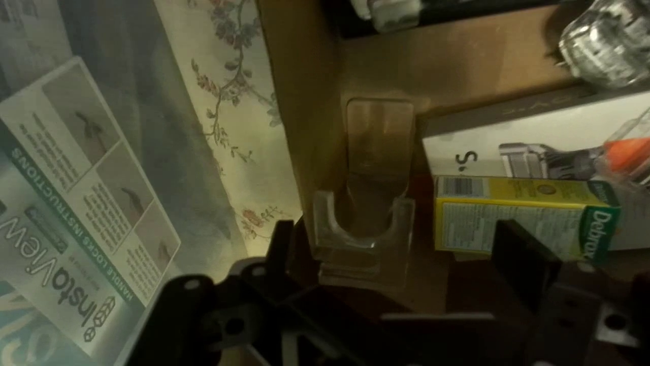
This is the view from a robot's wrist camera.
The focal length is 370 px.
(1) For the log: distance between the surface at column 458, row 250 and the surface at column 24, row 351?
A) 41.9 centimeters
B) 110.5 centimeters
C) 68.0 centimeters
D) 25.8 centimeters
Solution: D
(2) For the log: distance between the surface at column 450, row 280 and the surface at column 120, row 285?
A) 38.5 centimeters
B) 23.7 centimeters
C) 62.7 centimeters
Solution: B
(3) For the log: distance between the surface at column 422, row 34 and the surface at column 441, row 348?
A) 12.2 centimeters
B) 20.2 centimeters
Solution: B
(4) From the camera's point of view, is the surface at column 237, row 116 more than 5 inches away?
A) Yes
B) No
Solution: A
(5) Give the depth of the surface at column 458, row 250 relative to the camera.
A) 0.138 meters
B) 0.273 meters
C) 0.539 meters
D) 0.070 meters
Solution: B
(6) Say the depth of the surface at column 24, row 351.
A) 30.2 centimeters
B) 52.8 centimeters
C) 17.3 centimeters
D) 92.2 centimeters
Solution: C
